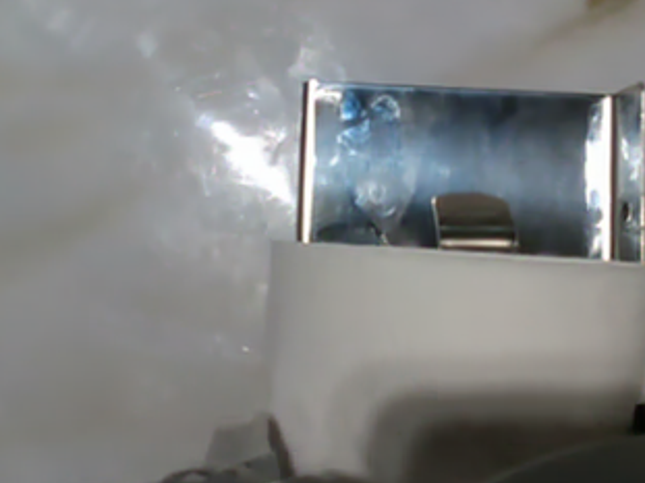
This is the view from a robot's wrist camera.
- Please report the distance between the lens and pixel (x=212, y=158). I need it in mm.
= 295
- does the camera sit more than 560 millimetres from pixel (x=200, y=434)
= no
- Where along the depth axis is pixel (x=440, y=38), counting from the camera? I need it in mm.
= 298
